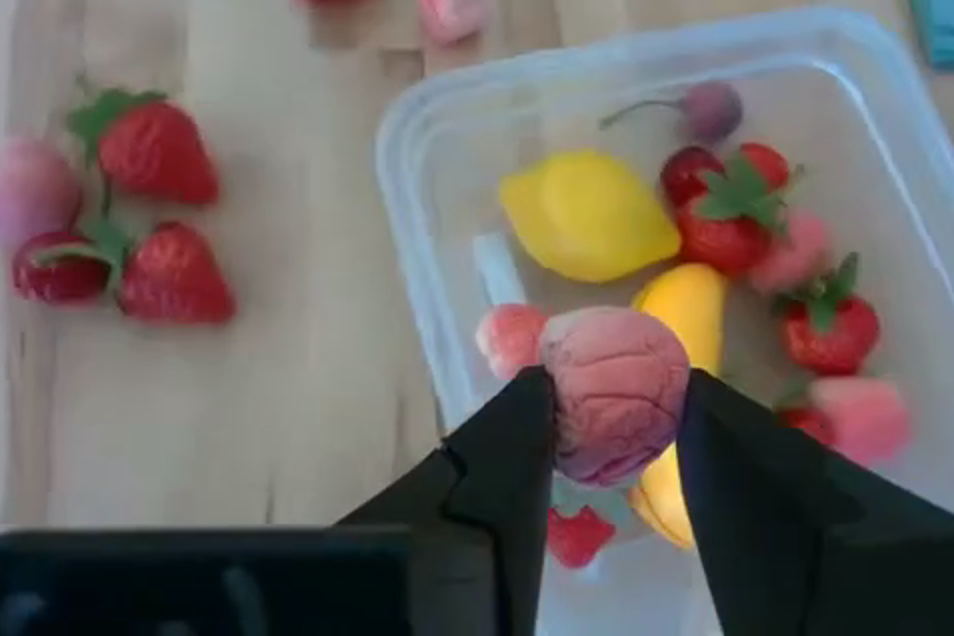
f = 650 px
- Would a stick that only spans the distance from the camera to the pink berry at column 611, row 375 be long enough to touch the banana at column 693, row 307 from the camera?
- no
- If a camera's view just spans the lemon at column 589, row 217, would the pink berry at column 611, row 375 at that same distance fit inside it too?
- yes
